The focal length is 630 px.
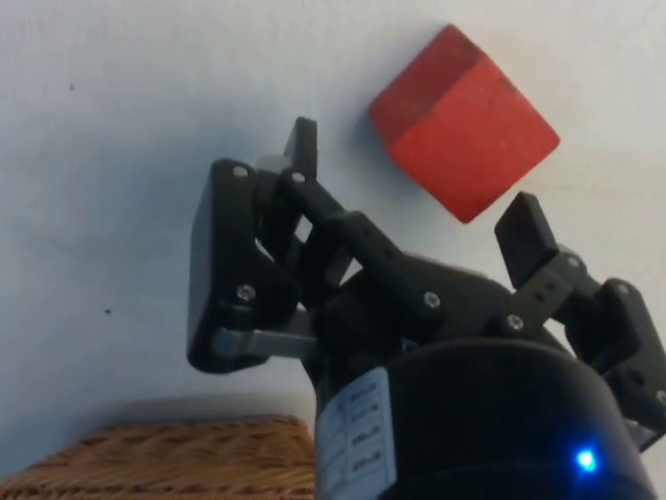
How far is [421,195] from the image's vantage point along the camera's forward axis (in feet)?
0.993

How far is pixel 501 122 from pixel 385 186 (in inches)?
2.97

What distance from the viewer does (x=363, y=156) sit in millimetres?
288

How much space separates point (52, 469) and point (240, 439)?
9.2 cm

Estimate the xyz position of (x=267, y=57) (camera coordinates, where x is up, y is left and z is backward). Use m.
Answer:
(0.083, 0.027, -0.259)

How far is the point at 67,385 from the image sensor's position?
1.113ft

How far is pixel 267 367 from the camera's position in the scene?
34.9 cm

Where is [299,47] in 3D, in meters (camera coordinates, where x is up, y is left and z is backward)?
(0.087, 0.015, -0.258)

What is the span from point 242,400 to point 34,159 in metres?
0.169

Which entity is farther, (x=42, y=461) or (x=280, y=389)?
(x=280, y=389)

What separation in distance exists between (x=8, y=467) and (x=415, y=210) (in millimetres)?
275

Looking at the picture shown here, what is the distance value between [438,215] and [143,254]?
0.144 metres

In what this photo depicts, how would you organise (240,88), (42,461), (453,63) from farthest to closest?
(42,461), (240,88), (453,63)

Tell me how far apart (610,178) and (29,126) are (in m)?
0.265

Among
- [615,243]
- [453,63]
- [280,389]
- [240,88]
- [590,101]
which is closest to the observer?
[453,63]

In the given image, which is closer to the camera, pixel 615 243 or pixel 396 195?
pixel 396 195

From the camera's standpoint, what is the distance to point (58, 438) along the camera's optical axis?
35.9 cm

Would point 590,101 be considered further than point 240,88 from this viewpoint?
Yes

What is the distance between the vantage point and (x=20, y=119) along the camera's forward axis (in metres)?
0.261

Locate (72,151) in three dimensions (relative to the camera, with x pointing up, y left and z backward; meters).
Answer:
(0.046, 0.112, -0.271)

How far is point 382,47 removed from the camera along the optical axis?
26.3cm

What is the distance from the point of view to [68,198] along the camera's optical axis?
0.282 m

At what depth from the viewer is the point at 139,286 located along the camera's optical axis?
31.1 centimetres
